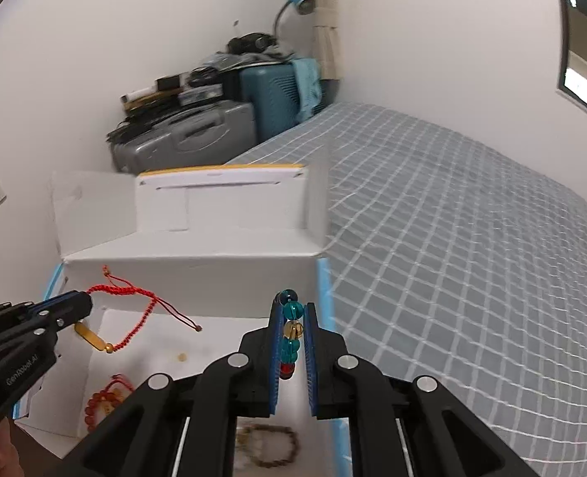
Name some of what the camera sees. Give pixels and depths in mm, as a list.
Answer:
- grey-and-white checked cover (455, 269): 401 mm

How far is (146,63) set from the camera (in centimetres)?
59.9

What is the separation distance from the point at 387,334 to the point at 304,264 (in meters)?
0.164

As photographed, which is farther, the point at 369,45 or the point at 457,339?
the point at 369,45

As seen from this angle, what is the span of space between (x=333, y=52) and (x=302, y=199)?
0.818 m

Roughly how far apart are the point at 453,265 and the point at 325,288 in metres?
0.330

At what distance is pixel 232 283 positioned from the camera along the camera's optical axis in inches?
10.67

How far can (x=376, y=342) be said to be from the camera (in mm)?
300

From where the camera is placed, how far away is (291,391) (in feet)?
0.830

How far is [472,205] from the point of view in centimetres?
56.9

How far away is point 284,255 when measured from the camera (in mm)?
244

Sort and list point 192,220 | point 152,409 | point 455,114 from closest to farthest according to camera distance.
point 152,409 → point 192,220 → point 455,114

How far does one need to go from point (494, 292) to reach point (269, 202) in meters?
0.454

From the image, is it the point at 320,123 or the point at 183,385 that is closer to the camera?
the point at 183,385

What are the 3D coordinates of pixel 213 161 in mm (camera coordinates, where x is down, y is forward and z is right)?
(-233, 724, -242)

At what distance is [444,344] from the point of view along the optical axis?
288 millimetres

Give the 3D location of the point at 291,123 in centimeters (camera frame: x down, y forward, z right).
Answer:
(-44.9, 92.5, -0.8)

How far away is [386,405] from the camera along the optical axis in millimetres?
51
